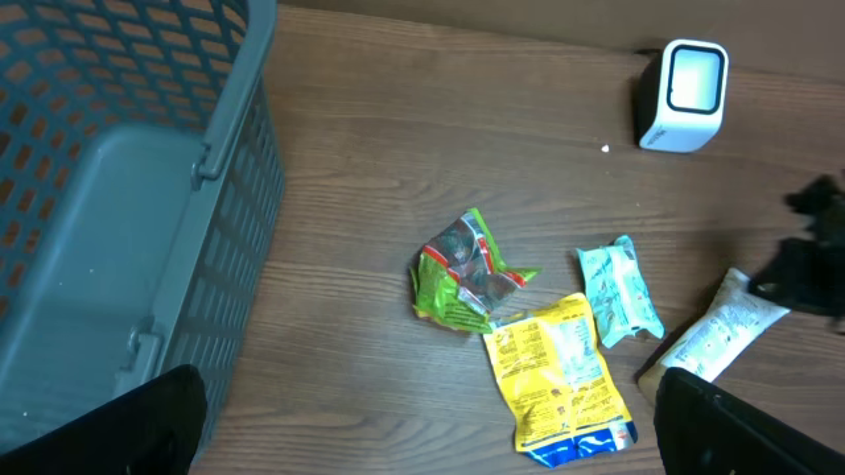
How far should you strafe to line up with the printed packet seen at [465, 279]? [centimeters]

right by 4.5 cm

50 cm forward along the gripper axis — would that still leave it short of the printed packet seen at [465, 279]?

nope

